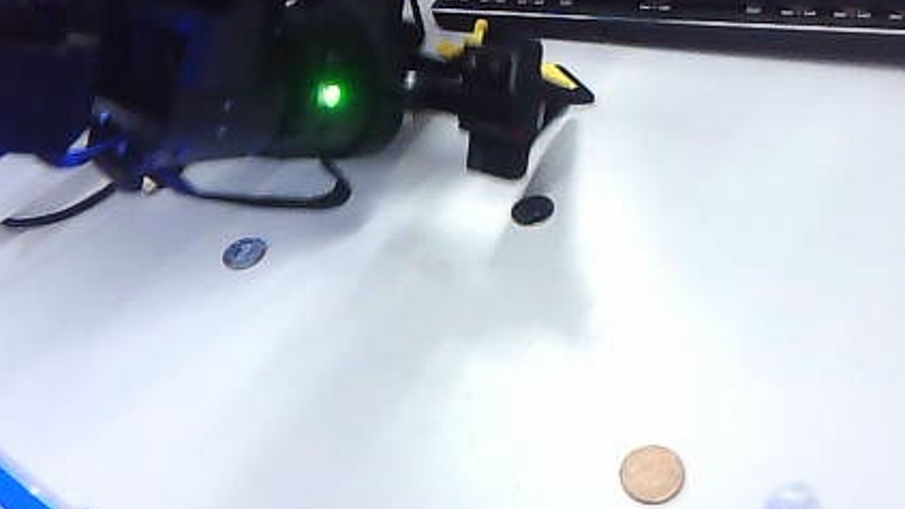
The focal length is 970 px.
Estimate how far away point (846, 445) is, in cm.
30.4
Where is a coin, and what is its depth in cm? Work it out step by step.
Position in the image: (651, 469)
Opposite edges: (621, 474), (683, 474)
Span in pixels = 683 - 621 = 62 px
Real span ≈ 1.9 cm
Depth = focal length · real span / span in pixels = 970 · 1.9 / 62 = 29.7 cm
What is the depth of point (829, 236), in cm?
37.3
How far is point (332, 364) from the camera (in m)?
0.373
